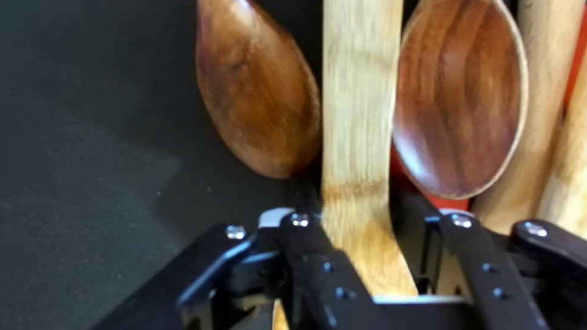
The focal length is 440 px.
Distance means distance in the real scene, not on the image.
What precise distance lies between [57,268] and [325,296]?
0.146 metres

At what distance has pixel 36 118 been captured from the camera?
16.5 cm

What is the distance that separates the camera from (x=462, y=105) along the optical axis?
0.158 m

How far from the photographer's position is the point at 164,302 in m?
0.092

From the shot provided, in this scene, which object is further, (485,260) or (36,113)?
(36,113)

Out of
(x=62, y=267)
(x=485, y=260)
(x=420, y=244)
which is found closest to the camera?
(x=485, y=260)

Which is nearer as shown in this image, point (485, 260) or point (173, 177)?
point (485, 260)

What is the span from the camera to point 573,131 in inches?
5.88

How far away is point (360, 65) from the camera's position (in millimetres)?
143

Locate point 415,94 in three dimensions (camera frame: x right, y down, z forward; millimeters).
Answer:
(43, -25, 159)

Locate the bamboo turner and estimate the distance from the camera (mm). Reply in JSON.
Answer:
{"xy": [360, 77], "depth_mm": 144}

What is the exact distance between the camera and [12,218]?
177 millimetres

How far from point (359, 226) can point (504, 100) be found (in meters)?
0.066

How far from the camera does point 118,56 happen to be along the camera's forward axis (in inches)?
6.24

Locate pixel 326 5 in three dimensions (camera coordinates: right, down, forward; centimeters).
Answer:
(1.0, -5.0, 13.8)

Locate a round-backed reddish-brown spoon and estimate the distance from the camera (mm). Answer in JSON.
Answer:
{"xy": [261, 96], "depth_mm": 150}

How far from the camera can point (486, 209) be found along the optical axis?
0.563 feet

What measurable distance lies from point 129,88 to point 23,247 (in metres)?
0.085

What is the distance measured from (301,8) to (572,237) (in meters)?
0.109
